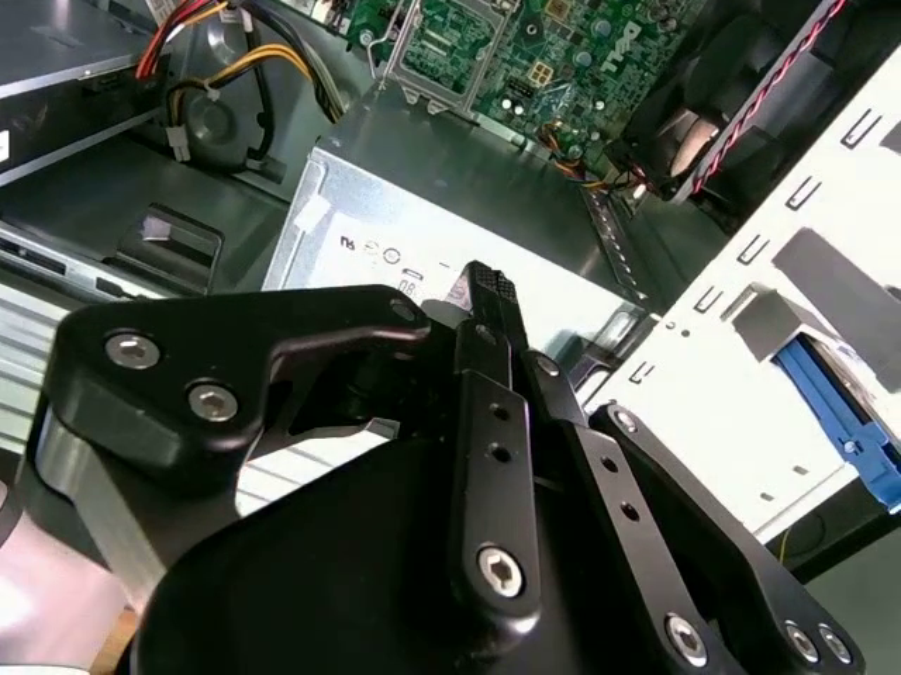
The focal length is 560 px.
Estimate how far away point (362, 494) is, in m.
0.076
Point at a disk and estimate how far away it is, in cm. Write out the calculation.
Pixel: (843, 423)
Opposite edges: (829, 438), (868, 408)
Size in the image = √((868 - 829)² + (438 - 408)²) = 49 px
Actual size ≈ 2.5 cm
Distance from the camera = focal length × actual size / size in the image = 560 × 2.5 / 49 = 28.6 cm
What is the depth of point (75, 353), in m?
0.068
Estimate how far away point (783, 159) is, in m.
0.177
